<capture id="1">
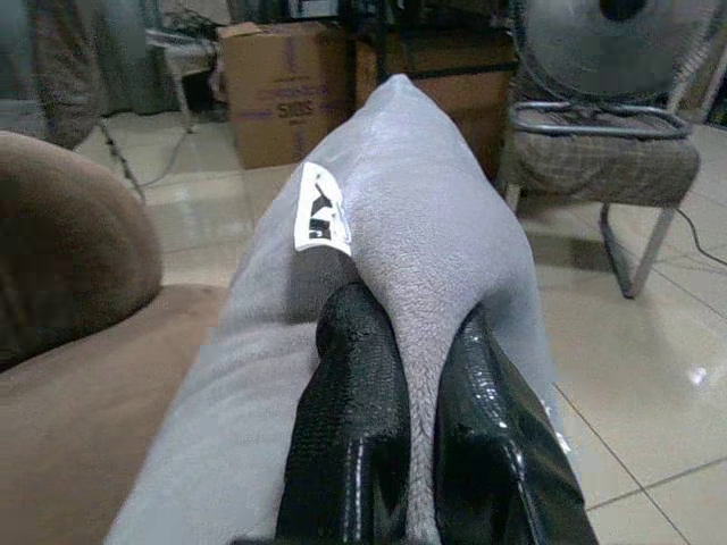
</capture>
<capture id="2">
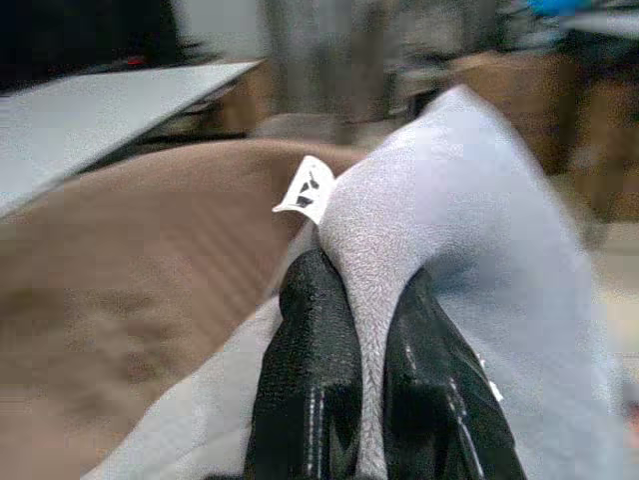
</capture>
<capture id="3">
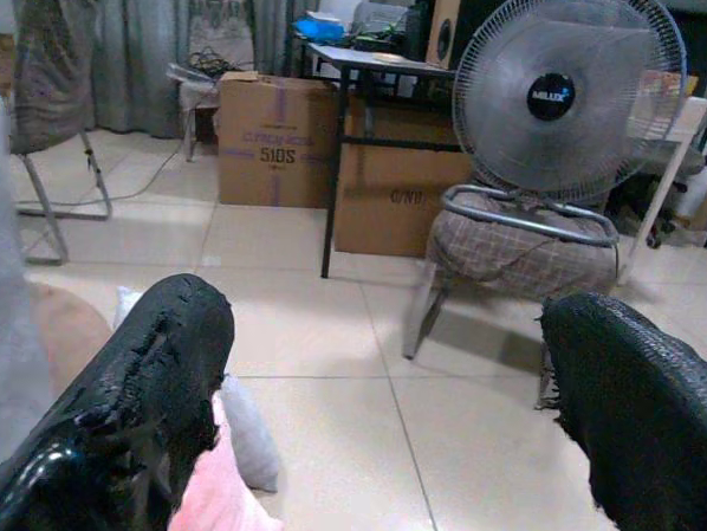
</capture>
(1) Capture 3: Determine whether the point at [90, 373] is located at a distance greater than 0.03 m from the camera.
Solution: Yep
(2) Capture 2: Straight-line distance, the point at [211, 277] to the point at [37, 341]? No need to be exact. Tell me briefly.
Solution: roughly 0.20 m
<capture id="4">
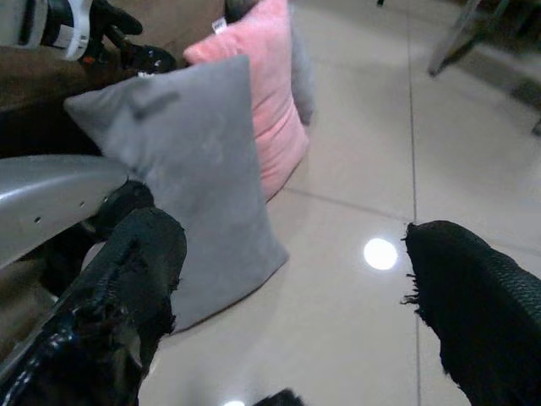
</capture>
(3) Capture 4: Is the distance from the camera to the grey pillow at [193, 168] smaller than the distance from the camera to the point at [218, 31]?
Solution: Yep
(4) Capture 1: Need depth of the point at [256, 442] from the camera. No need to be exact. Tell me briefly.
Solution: Somewhere near 0.08 m.
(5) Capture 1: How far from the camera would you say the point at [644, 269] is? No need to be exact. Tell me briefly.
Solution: Roughly 1.17 m from the viewpoint.
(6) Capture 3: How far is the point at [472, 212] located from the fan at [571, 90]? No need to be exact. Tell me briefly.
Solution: I'd say 0.32 m.
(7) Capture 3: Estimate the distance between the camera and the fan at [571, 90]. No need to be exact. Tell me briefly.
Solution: It's about 1.00 m away.
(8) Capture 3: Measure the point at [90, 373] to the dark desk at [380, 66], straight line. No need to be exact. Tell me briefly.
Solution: Estimated: 1.34 m.
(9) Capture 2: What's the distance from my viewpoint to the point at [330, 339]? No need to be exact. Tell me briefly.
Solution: It's about 0.06 m away.
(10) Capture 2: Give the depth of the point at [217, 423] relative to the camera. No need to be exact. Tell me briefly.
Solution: The depth is 0.09 m.
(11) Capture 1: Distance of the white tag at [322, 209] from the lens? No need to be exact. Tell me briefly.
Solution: 0.11 m, roughly.
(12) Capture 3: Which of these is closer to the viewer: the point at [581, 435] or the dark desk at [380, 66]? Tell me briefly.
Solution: The closer one is the point at [581, 435].
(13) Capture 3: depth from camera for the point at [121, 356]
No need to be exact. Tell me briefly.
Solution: About 0.07 m from the camera.
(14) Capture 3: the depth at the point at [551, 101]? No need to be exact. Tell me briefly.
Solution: Somewhere near 1.01 m.
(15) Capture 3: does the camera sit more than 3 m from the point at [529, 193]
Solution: Nope
